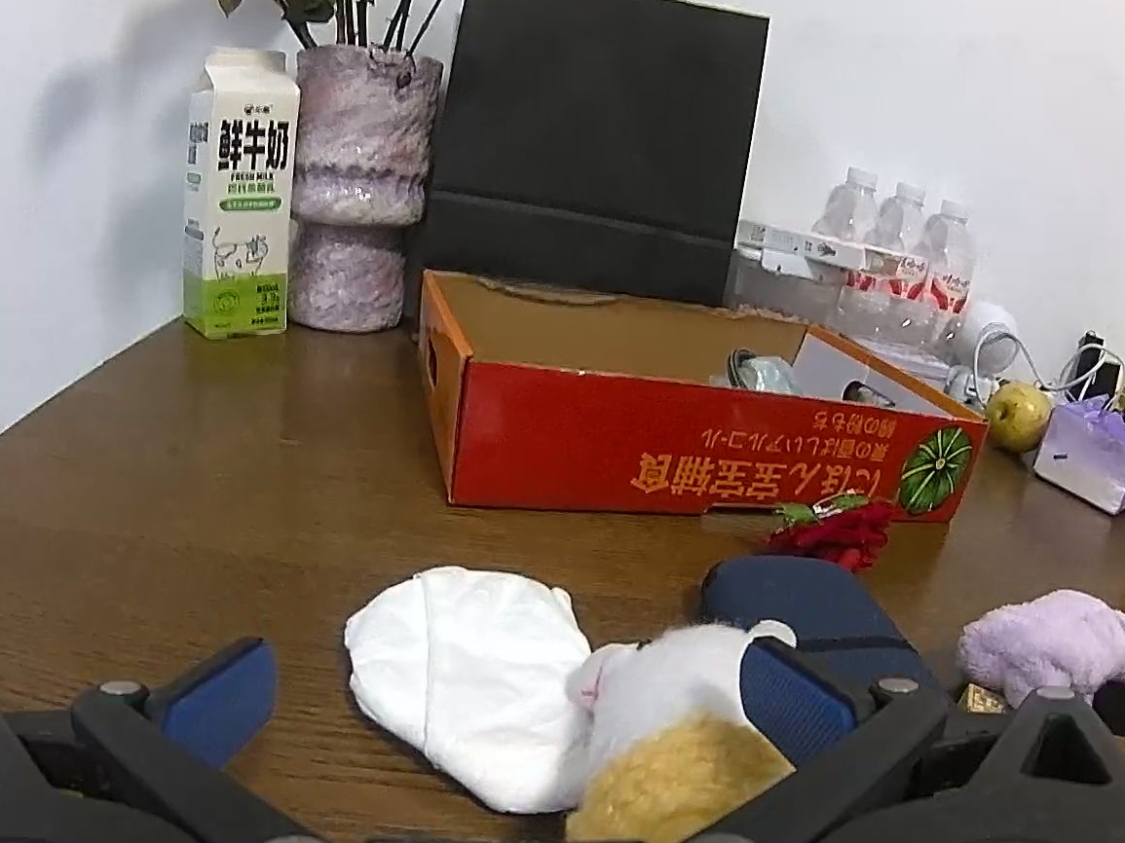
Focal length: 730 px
Is the white cloth at (462, 661) nearer the camera than the plush toy at (672, 753), or is it the reverse? -> the plush toy
Q: distance between the plush toy at (672, 753) and the white cloth at (462, 661) (centimeters)? -> 9.3 cm
Judging by the image, how wide do you think the white cloth at (462, 661) is (centimeters)? -> 6.4 cm
